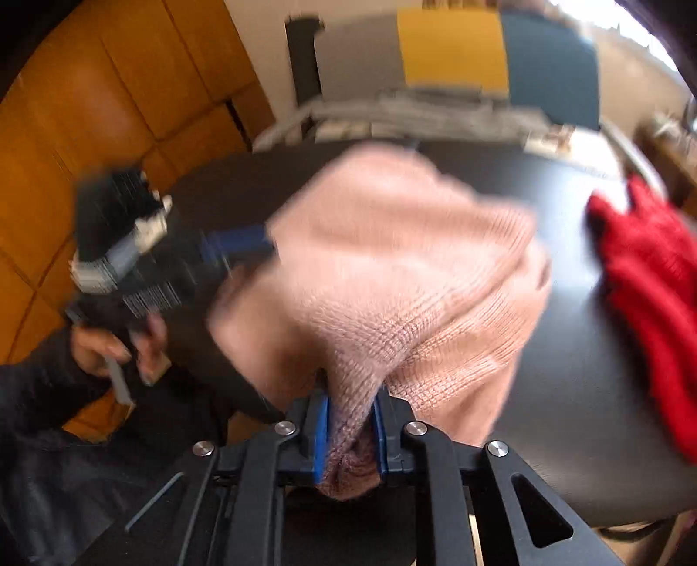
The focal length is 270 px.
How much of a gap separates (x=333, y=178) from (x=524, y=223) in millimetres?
169

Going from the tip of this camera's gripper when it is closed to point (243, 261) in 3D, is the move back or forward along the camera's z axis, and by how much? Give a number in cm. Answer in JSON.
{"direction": "forward", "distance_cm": 5.7}

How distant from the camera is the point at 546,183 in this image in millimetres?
294

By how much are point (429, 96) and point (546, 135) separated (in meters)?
0.399

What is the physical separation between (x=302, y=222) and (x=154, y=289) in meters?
0.129

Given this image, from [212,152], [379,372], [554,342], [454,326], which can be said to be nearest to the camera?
[379,372]

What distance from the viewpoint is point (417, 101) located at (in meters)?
0.661

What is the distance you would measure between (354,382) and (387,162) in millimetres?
228

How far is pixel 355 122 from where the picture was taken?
0.747 metres

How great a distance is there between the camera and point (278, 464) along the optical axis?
0.065m

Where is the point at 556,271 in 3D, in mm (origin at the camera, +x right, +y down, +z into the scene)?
(220, -34, 219)

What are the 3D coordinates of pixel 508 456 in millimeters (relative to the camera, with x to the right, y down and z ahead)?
(48, 46, 61)

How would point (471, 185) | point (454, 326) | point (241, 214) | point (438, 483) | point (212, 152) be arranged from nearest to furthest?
point (438, 483) → point (454, 326) → point (471, 185) → point (241, 214) → point (212, 152)

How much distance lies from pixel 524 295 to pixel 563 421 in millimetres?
115

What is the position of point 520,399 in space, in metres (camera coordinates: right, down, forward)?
(0.137, 0.076, 0.171)

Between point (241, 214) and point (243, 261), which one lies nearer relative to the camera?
point (243, 261)

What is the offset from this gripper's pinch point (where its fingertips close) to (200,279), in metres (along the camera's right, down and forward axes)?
(-0.096, -0.052, 0.024)

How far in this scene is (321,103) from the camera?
901mm

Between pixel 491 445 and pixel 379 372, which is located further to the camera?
pixel 379 372

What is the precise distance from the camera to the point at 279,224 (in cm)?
22.4

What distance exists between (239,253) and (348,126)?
0.786 m

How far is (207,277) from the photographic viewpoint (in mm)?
161

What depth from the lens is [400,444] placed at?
74 mm

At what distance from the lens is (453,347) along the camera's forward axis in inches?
4.81

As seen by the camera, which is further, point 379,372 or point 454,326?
point 454,326

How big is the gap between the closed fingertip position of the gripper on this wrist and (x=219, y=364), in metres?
0.205

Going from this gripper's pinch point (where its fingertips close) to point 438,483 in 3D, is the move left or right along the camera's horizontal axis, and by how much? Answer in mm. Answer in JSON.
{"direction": "right", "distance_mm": 21}
